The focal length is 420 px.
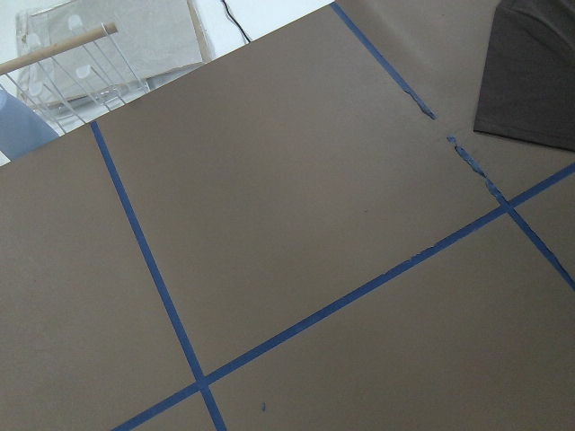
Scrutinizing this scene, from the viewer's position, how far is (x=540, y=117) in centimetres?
53.3

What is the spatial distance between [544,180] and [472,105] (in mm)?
132

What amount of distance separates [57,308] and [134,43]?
20.06 inches

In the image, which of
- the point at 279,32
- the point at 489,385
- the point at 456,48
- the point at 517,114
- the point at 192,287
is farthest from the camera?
the point at 279,32

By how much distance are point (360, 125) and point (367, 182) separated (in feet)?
0.281

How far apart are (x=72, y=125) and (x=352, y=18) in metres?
0.482

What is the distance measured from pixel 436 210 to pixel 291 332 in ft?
0.734

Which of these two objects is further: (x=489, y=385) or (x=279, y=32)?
(x=279, y=32)

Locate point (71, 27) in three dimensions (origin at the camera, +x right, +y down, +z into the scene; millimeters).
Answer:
(-409, -360, 786)

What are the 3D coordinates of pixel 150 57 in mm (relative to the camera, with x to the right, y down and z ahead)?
(-249, -292, 756)

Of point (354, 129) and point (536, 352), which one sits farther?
point (354, 129)

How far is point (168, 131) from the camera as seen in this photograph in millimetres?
583

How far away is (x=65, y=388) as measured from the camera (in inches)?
18.39

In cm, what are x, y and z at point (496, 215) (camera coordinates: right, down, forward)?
(24.5, -0.3, 49.1)

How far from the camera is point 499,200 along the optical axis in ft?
1.632

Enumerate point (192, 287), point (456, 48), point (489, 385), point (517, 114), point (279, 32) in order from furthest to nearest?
point (279, 32), point (456, 48), point (517, 114), point (192, 287), point (489, 385)

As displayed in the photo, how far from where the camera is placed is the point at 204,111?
1.937 feet

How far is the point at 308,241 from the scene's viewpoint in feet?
1.650

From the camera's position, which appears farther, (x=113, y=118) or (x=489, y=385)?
(x=113, y=118)

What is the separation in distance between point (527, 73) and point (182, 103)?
0.475 metres

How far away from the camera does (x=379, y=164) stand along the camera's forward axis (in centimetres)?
53.1

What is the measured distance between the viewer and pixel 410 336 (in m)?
0.451

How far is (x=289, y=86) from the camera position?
591mm
